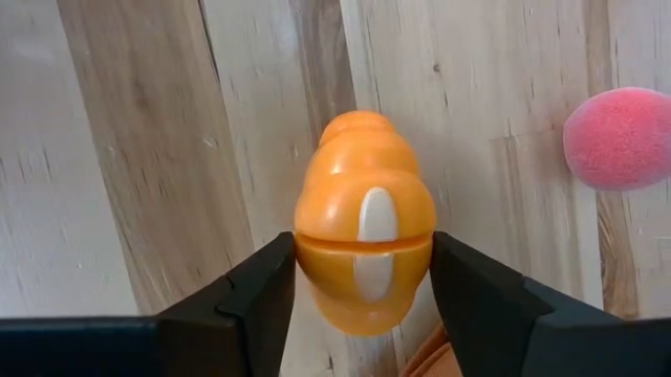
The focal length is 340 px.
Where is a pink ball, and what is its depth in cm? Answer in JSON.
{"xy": [619, 138], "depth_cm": 10.5}
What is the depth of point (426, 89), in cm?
12.0
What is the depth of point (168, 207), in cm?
11.6
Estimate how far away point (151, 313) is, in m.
0.119
